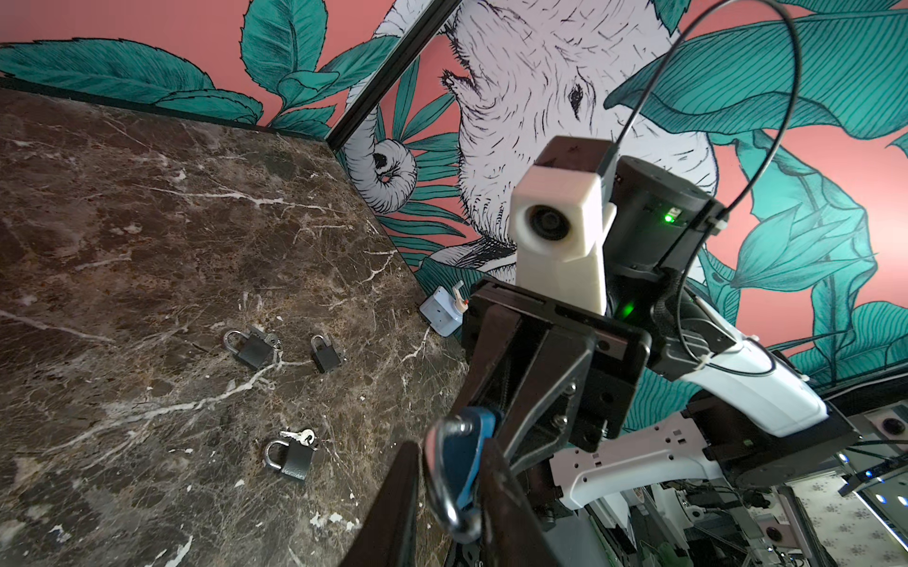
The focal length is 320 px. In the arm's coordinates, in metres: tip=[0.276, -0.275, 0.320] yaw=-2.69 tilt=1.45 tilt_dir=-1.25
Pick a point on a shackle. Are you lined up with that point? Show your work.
Shackle: at (442, 483)
Spot straight below the gripper: below the image
Error right in the image ~ -0.003 m
Error up in the image ~ -0.009 m (measured parallel to the ground, though from here the point appears above the landing spot)
Image right, in the arm's axes = (cos(yaw), sin(yaw)) = (cos(-2.69), sin(-2.69)) = (-0.900, -0.436)
Image up, in the arm's axes = (-sin(yaw), cos(yaw)) = (0.436, -0.900)
Move = error right * image right + error up * image up = -0.003 * (-0.900, -0.436) + (-0.009) * (0.436, -0.900) = (-0.001, 0.009) m
New position = tip + move = (0.276, -0.275) + (-0.001, 0.009) = (0.275, -0.266) m
Length of the move = sqrt((-0.001)**2 + 0.009**2) = 0.009 m
Lined up (within 0.02 m)? 0.009 < 0.02, so yes
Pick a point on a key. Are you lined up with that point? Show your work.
Key: at (301, 436)
Spot straight below the gripper: below the image
Error right in the image ~ 0.076 m
Error up in the image ~ 0.149 m
Image right, in the arm's axes = (cos(yaw), sin(yaw)) = (cos(-2.69), sin(-2.69)) = (-0.900, -0.436)
Image up, in the arm's axes = (-sin(yaw), cos(yaw)) = (0.436, -0.900)
Move = error right * image right + error up * image up = 0.076 * (-0.900, -0.436) + 0.149 * (0.436, -0.900) = (-0.003, -0.167) m
New position = tip + move = (0.276, -0.275) + (-0.003, -0.167) = (0.273, -0.442) m
Length of the move = sqrt((-0.003)**2 + (-0.167)**2) = 0.167 m
Lined up (within 0.02 m)? 0.167 >= 0.02, so no
